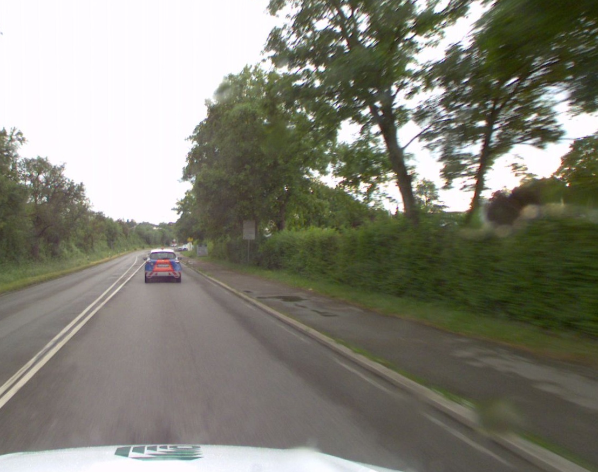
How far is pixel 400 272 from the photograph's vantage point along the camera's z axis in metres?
14.8

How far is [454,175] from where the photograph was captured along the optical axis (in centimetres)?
1657

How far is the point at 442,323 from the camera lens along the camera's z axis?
10.1 metres

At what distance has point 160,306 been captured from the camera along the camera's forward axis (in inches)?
496

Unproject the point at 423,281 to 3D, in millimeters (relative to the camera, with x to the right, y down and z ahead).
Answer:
(2775, 1115, 14095)

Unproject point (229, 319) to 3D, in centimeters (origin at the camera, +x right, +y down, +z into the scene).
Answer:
(-150, 170, 1081)

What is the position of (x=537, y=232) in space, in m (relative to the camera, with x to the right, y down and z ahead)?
(3.76, -0.04, 10.31)

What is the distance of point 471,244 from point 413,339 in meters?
4.19

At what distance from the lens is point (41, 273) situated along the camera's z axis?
28.5 metres

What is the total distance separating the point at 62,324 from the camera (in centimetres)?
942

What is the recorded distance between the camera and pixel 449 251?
12876 millimetres

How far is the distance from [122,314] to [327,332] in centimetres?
486

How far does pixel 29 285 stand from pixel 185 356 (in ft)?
58.3

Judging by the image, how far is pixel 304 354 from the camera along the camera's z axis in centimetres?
750

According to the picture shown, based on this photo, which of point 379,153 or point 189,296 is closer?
point 189,296

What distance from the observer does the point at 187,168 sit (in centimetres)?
4103

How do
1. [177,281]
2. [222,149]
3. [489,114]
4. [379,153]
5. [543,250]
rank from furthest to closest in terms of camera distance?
[222,149] → [177,281] → [379,153] → [489,114] → [543,250]

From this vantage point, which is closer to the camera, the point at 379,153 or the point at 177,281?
the point at 379,153

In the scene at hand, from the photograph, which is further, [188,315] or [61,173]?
[61,173]

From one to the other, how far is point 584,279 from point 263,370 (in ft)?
18.2

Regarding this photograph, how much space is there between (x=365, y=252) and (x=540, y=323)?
724cm

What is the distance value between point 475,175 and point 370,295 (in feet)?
15.1

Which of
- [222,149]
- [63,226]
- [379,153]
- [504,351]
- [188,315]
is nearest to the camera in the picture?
[504,351]
